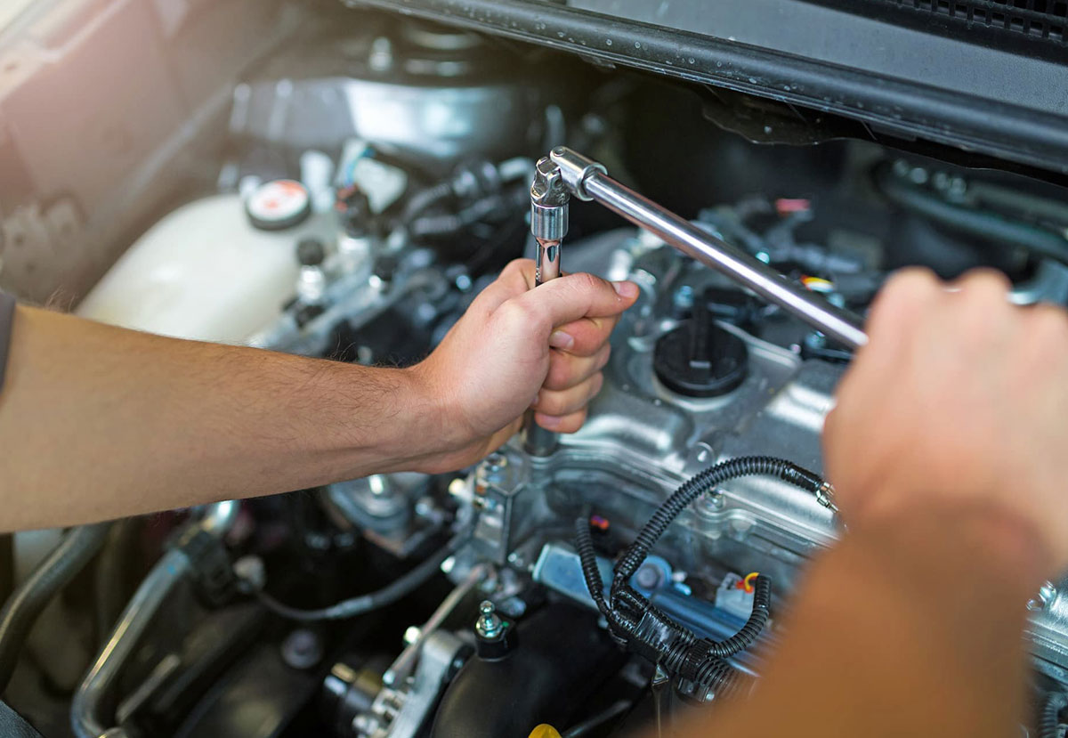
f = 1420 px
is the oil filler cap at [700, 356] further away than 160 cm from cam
no
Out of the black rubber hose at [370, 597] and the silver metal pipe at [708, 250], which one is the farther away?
Of the two, the black rubber hose at [370, 597] and the silver metal pipe at [708, 250], the farther is the black rubber hose.
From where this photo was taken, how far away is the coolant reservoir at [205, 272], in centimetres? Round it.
The coolant reservoir at [205, 272] is at a depth of 115 cm.
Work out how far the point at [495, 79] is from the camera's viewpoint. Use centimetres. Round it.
By my estimate, the point at [495, 79] is 124 cm from the camera.
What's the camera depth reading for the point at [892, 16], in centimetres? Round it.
The point at [892, 16] appears at a camera distance of 87 cm.
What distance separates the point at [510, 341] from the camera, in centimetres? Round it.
The depth of the point at [510, 341] is 88 cm.
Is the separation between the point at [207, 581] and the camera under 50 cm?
no
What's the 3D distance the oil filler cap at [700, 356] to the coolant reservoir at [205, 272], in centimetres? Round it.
Measured point to point, the oil filler cap at [700, 356] and the coolant reservoir at [205, 272] are 43 cm apart.
